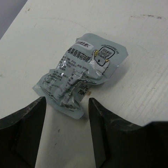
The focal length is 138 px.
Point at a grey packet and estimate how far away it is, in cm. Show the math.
Location: (79, 75)
Endpoints: (53, 107), (105, 38)
Span in pixels = √((105 − 53)² + (107 − 38)²) = 86 px
Physical span ≈ 9.3 cm
Distance from the camera = focal length × physical span ÷ span in pixels = 138 × 9.3 ÷ 86 = 14.9 cm
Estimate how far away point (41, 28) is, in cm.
22.5
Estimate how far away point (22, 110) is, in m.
0.10
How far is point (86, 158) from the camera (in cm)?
13.8
